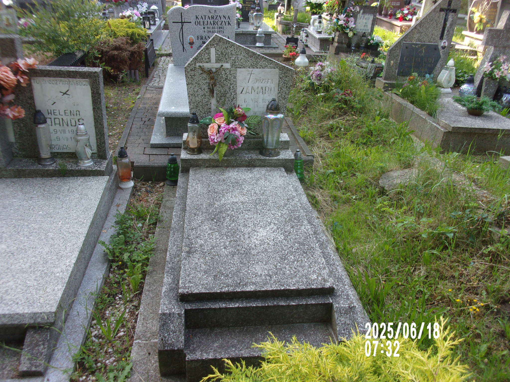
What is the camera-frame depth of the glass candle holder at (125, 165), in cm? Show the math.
Edge pixels: (121, 146), (127, 188)
Physical span parallel to the image plane ≈ 29.7 cm
Apparent span = sqrt((127 - 121)^2 + (188 - 146)^2) = 42 px
Focal length ≈ 410 px
Distance = focal length * physical span / apparent span = 410 * 29.7 / 42 = 289.9 cm
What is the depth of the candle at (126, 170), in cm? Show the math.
Edge pixels: (120, 146), (126, 188)
Physical span parallel to the image plane ≈ 29.8 cm
Apparent span = sqrt((126 - 120)^2 + (188 - 146)^2) = 42 px
Distance = focal length * physical span / apparent span = 410 * 29.8 / 42 = 290.9 cm
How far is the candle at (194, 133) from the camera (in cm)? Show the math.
Edge pixels: (193, 111), (193, 154)
Physical span parallel to the image plane ≈ 28.6 cm
Apparent span = 154 - 111 = 43 px
Distance = focal length * physical span / apparent span = 410 * 28.6 / 43 = 272.7 cm
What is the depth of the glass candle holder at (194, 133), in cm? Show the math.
Edge pixels: (193, 112), (193, 154)
Physical span parallel to the image plane ≈ 28.7 cm
Apparent span = 154 - 112 = 42 px
Distance = focal length * physical span / apparent span = 410 * 28.7 / 42 = 280.2 cm
